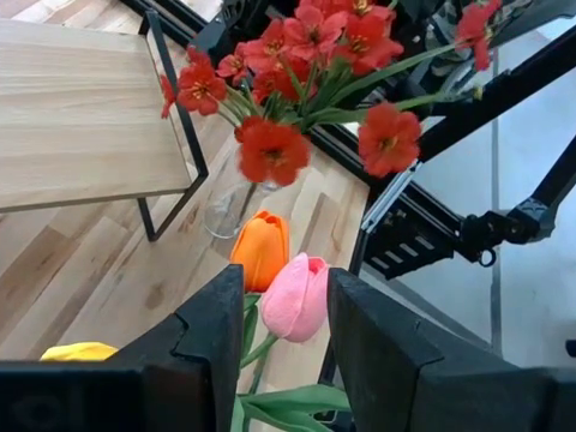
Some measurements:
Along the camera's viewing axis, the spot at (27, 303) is 39 centimetres out.
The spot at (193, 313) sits 7 centimetres from the camera.
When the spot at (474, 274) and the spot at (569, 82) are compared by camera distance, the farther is the spot at (569, 82).
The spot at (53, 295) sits 40 centimetres from the camera.
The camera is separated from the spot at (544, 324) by 247 centimetres.
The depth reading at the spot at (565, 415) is 4 centimetres.
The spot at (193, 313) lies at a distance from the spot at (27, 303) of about 41 centimetres.
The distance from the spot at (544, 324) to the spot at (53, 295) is 280 centimetres.
